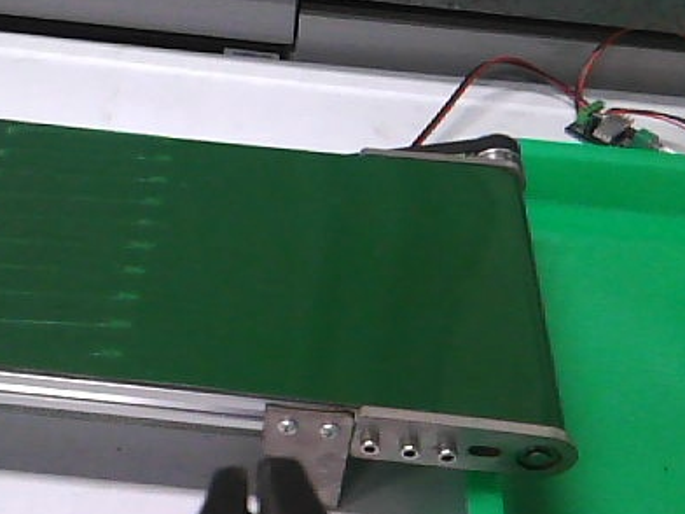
how far away is the metal bracket at (430, 441) from the green tray at (675, 423)
Tell me briefly.
=> Around 137 millimeters.
Give me the depth of the belt at (135, 264). Tell me briefly.
=> Roughly 341 millimeters from the viewpoint.
Of the two, the metal bracket at (430, 441) and the green tray at (675, 423), which is closest to the camera? Tell me briefly.
=> The metal bracket.
